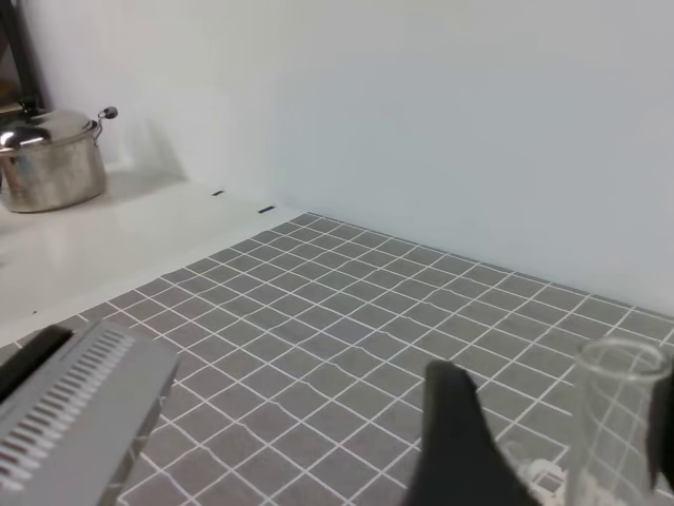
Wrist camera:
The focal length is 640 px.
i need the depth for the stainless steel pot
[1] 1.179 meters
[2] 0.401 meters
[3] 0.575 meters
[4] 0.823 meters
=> [1] 1.179 meters
